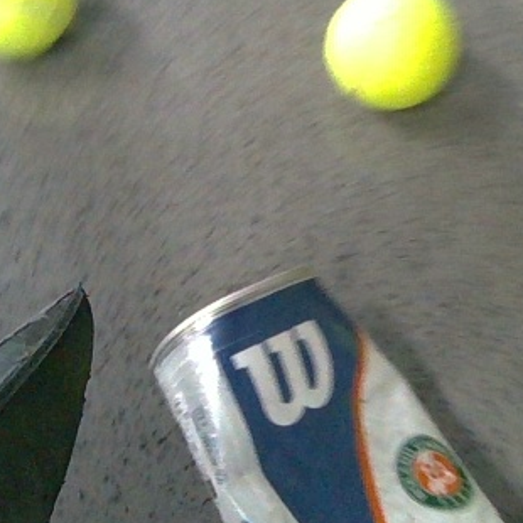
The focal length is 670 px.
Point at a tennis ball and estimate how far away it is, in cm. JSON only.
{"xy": [395, 32], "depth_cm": 32.7}
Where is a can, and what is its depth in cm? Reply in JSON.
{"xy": [319, 451], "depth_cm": 22.2}
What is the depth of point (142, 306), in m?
0.309
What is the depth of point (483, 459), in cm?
28.1
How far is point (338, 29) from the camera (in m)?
0.344
